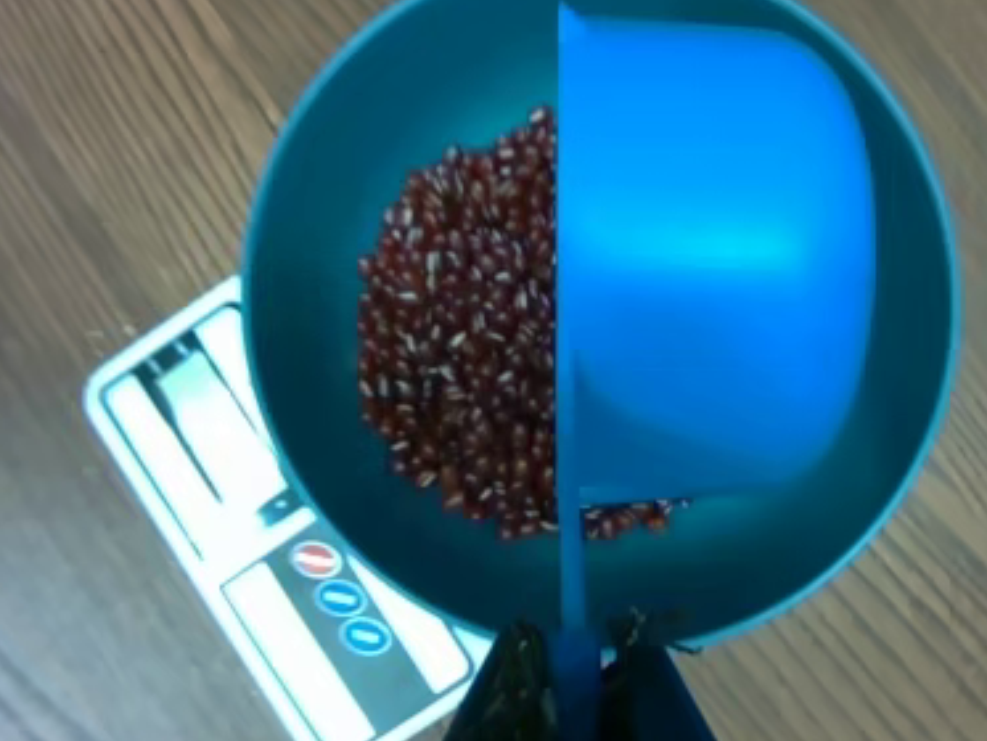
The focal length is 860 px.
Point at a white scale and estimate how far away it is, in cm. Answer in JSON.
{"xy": [361, 665], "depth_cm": 27.0}
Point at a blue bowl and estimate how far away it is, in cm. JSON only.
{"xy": [432, 83], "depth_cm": 22.9}
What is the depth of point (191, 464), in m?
0.274
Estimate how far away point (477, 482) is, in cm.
23.9
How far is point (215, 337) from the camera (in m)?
0.275
